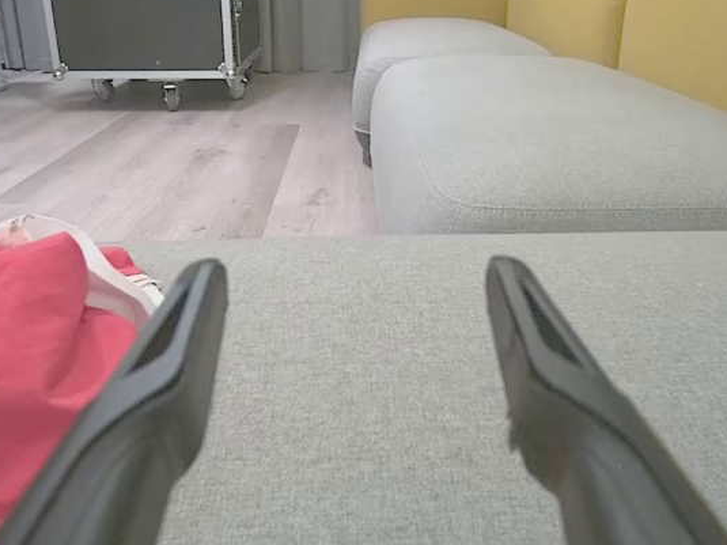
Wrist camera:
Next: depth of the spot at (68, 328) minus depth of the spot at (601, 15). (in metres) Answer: -1.48m
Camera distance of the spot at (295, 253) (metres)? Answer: 0.48m
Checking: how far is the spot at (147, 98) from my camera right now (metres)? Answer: 2.85m
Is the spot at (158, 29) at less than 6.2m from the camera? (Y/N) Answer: Y
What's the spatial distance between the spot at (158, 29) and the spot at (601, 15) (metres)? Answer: 1.67m
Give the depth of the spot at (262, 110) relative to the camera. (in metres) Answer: 2.68m
